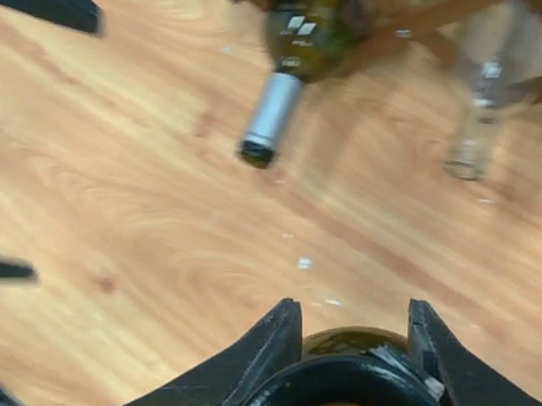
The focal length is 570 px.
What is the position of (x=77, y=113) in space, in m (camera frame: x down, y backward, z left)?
(-0.084, -0.598, 0.180)

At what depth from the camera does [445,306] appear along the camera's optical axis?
433mm

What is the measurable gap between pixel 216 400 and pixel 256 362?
0.054 ft

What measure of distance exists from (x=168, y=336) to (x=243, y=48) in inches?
11.00

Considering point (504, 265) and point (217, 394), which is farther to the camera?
point (504, 265)

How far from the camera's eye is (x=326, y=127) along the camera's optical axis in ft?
1.71

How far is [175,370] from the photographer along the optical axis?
1.558ft

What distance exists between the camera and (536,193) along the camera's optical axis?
1.460ft

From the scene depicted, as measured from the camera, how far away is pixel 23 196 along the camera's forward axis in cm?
57.8

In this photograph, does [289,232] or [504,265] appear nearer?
[504,265]

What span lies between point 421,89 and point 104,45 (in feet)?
1.06

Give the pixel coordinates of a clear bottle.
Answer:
(482, 99)

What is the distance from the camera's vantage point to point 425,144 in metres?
0.49

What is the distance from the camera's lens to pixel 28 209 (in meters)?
0.57

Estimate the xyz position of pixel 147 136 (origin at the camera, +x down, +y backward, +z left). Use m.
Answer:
(-0.061, -0.567, 0.111)

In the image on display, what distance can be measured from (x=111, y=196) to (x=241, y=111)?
141 mm

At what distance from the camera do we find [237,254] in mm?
498

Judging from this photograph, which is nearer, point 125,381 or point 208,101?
point 125,381
